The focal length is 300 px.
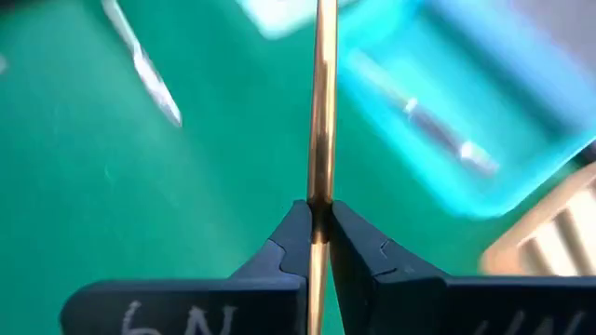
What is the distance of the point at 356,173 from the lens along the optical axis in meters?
0.338

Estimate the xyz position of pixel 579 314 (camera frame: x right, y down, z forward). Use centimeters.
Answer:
(3.4, 1.8, 3.6)

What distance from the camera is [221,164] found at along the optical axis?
34.0cm

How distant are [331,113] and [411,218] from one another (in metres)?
0.254

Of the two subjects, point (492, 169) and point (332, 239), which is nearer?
point (332, 239)

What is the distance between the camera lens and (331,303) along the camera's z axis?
11.58 inches

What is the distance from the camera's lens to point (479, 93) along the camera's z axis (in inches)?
14.36

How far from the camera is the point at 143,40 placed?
1.295 feet

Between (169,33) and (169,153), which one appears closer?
(169,153)

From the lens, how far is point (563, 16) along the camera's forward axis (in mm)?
408

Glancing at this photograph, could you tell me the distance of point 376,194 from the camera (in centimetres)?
33.1

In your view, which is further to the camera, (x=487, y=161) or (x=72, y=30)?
(x=72, y=30)

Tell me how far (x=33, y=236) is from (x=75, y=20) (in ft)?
0.946

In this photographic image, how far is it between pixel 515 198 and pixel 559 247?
100mm

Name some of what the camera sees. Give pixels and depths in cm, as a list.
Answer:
- slim gold utensil (323, 93): 10.5 cm
- shaft (321, 190): 10.1 cm

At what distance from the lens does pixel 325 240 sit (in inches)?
3.89

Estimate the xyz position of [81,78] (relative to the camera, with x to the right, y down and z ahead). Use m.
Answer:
(-0.271, -0.111, 0.376)

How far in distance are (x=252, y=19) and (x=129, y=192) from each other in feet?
0.876
